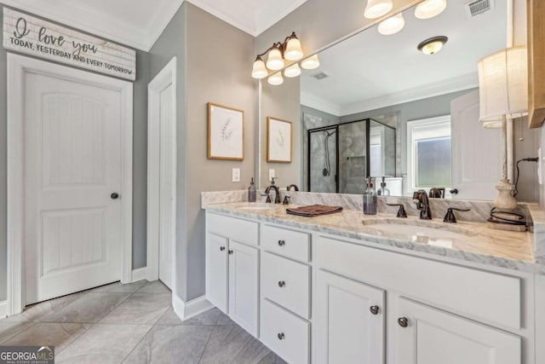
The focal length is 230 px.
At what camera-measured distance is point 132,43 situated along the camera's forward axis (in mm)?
2426

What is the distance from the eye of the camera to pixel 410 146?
1317 millimetres

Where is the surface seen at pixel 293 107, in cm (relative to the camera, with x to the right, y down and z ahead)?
(18, -65, 201)

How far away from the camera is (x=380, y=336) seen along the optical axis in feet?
2.89

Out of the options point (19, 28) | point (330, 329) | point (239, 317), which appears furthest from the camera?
point (19, 28)

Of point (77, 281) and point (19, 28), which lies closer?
point (19, 28)

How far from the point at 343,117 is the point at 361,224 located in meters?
0.84

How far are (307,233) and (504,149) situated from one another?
979 millimetres

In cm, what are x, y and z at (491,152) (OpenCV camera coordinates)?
(103, -14, 108)

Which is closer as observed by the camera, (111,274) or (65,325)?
(65,325)

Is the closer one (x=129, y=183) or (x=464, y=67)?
(x=464, y=67)

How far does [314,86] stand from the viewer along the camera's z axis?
182 centimetres

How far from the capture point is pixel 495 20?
41.3 inches

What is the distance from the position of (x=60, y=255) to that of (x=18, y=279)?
30 cm

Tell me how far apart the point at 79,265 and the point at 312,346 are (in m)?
2.34

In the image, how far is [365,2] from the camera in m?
1.49

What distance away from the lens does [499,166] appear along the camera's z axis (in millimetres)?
1062

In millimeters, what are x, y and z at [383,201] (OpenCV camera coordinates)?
(683, 120, 1406)

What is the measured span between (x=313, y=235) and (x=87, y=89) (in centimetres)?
256

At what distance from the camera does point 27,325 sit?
5.59 feet

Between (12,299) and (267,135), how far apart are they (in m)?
2.48

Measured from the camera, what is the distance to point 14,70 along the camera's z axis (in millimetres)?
1823

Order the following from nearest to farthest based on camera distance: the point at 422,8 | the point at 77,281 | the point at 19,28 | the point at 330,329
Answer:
the point at 330,329
the point at 422,8
the point at 19,28
the point at 77,281
